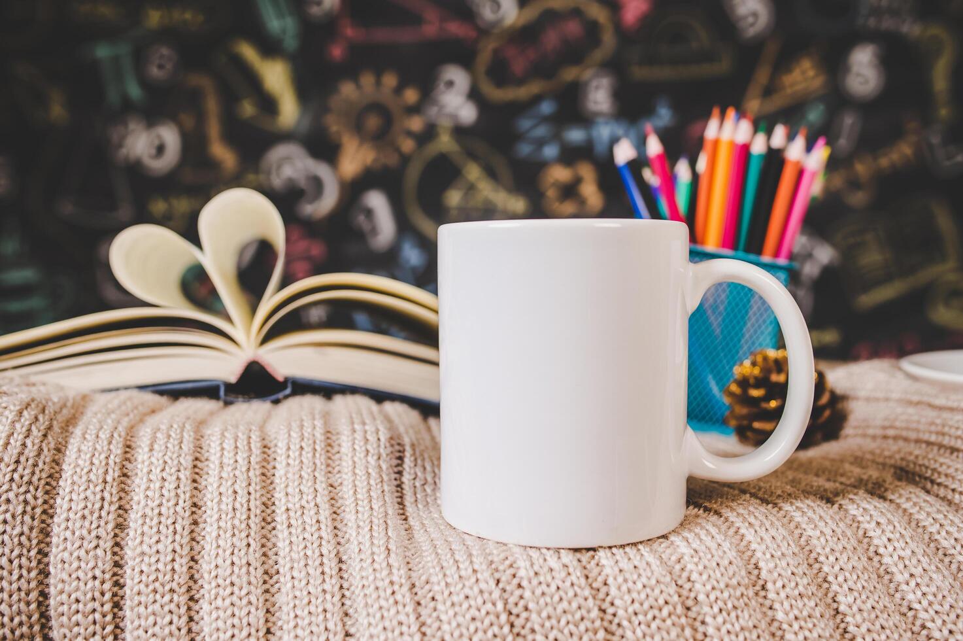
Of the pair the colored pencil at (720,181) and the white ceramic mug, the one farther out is the colored pencil.
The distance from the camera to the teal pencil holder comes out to 14.9 inches.
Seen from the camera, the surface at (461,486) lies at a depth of 10.9 inches.
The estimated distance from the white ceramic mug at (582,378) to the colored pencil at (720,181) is 6.9 inches.
